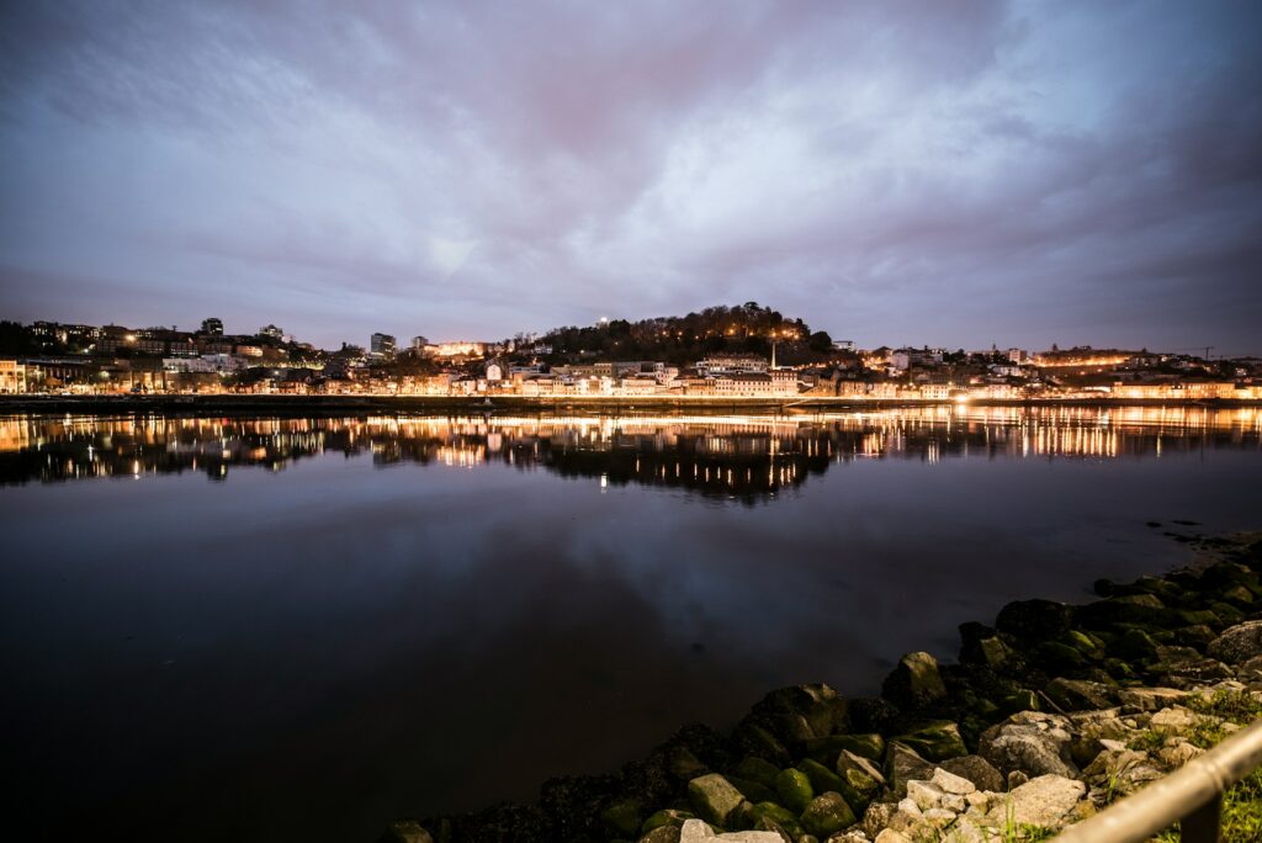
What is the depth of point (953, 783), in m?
3.871
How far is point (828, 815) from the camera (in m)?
3.857
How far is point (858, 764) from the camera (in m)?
4.395
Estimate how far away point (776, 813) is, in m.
3.875
